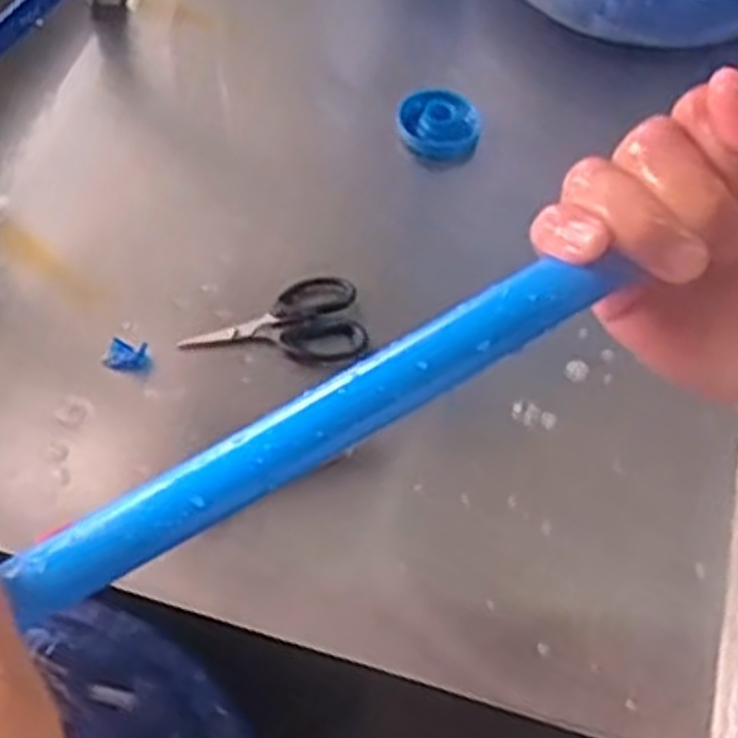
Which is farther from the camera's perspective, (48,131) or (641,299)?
(48,131)

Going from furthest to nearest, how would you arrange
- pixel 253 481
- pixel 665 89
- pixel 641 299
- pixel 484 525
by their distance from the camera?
pixel 665 89 → pixel 484 525 → pixel 641 299 → pixel 253 481

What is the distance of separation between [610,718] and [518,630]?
0.060 m

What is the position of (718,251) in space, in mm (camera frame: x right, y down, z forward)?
(104, -35, 332)

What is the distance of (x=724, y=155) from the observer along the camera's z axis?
32.4 cm

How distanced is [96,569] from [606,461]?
37.3 cm

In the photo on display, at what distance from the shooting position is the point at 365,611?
0.544m

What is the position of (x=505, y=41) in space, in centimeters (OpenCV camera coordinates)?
(10.2, -24.8, 84.0)

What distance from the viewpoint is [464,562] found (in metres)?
0.571

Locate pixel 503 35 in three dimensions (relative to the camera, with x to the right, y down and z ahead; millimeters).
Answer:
(101, -252, 840)

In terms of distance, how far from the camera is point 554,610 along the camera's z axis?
56.0 cm

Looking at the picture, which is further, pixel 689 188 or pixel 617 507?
pixel 617 507

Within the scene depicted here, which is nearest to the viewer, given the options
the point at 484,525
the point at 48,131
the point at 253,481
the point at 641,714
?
the point at 253,481

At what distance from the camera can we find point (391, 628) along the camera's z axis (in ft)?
1.768

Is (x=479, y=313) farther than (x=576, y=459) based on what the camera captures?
No

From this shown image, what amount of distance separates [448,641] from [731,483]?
0.597 ft

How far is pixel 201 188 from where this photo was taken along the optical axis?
2.623ft

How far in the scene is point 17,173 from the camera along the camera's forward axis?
2.326 ft

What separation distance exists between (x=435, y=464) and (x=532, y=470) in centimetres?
5.4

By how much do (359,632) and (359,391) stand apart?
252 millimetres

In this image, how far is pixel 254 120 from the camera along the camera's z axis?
906mm

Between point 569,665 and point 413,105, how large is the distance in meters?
0.394

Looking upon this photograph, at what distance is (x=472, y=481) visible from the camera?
23.59 inches
